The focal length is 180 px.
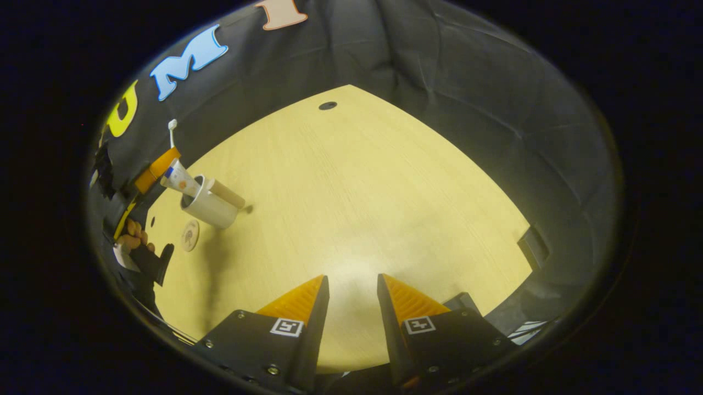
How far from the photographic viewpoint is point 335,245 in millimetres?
241

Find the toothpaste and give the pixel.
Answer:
(178, 179)

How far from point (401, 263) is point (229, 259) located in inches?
11.52

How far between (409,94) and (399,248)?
639 mm

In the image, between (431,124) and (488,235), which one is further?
(431,124)

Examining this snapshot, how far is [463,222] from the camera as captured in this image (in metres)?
0.223

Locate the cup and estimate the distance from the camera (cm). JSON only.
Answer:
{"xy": [211, 208], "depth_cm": 24.1}

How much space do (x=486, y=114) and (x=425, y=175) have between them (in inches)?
12.95

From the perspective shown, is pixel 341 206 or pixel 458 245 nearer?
pixel 458 245

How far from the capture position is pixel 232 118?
490 millimetres

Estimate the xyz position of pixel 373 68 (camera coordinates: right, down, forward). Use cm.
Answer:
(9.0, -62.8, 52.8)

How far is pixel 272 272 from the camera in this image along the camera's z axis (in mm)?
232

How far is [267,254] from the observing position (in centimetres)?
24.9

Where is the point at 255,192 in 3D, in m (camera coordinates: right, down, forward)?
(-0.198, -0.023, 0.322)

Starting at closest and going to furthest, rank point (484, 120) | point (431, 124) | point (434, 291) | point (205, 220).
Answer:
point (434, 291) < point (205, 220) < point (484, 120) < point (431, 124)

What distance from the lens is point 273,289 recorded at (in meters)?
0.216

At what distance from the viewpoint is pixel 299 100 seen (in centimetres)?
58.6

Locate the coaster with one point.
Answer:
(190, 236)

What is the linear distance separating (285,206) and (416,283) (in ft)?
0.809

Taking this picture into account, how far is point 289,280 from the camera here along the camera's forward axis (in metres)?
0.223
